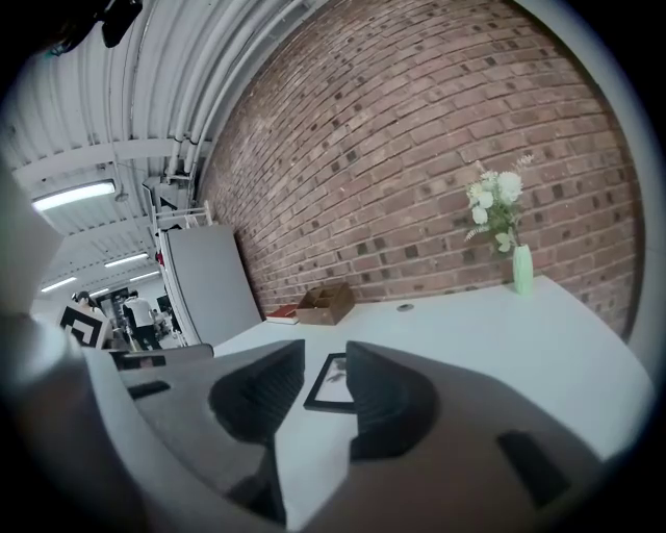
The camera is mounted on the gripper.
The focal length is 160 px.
<question>Is pixel (312, 228) nearer to the camera than pixel (250, 315), or the other way round?</question>
<answer>pixel (312, 228)</answer>
<question>depth from camera for pixel (322, 298)
I need it in m. Number only.</question>
<answer>0.634</answer>
<question>How much is the distance from pixel (216, 299) to pixel (420, 346) in m? Number only.</question>
<answer>1.172</answer>
<question>What is the depth value of pixel (285, 275) in m? Number only.</question>
<answer>0.941</answer>
<question>What's the as-the-crow-flies distance from pixel (322, 298) to pixel (312, 228) in m? Number only.</question>
<answer>0.325</answer>
<question>Measured from the camera, is pixel (306, 333) farther than pixel (216, 299)? True or false?</question>
<answer>False</answer>
